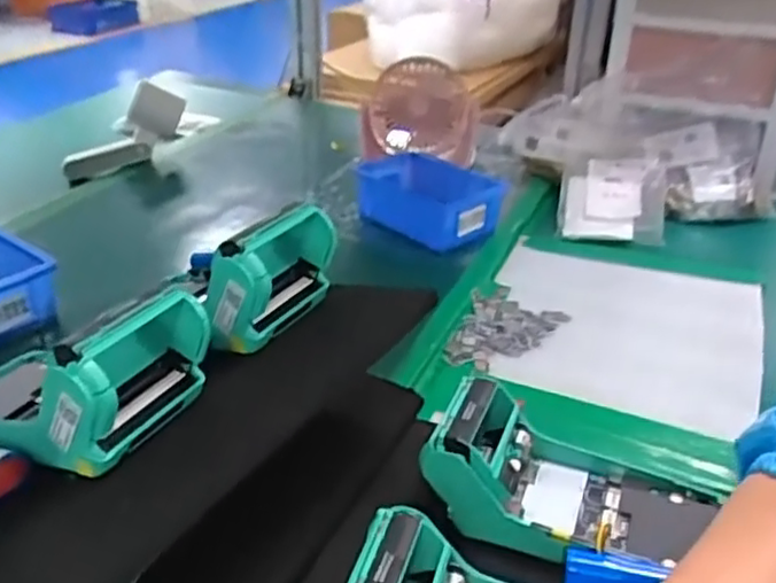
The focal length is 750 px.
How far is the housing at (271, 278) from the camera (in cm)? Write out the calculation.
Edges: (210, 320), (333, 225)
Real size ~ 9.0 cm
Apparent size = sqrt((333 - 210)**2 + (320 - 225)**2) = 155 px
Depth = focal length * real size / apparent size = 750 * 9.0 / 155 = 43.5 cm
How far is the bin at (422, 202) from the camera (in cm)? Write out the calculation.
Edges: (357, 177), (496, 225)
Real size ~ 16.0 cm
Apparent size = sqrt((496 - 357)**2 + (225 - 177)**2) = 147 px
Depth = focal length * real size / apparent size = 750 * 16.0 / 147 = 81.6 cm
